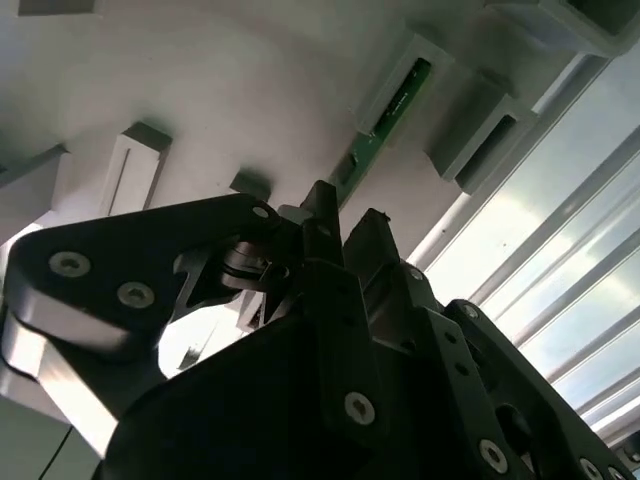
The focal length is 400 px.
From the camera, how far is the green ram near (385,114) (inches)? about 5.5 in
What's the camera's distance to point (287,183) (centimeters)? about 17.3 cm
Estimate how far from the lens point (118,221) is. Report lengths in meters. about 0.087 m
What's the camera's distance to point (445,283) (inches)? about 8.2 in
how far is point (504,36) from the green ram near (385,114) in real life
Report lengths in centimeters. about 5.2 cm
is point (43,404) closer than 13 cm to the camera yes
